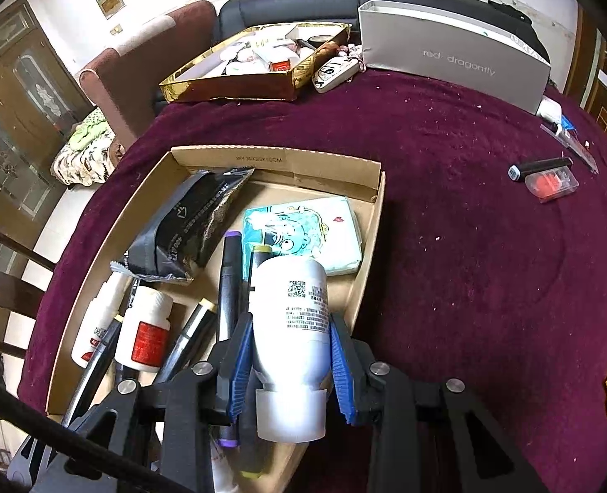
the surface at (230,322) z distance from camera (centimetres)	15
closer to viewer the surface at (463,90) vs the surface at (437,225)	surface at (437,225)
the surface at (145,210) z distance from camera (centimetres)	21
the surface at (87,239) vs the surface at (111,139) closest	surface at (87,239)
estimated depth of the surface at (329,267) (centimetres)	15
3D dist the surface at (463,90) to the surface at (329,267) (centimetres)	33
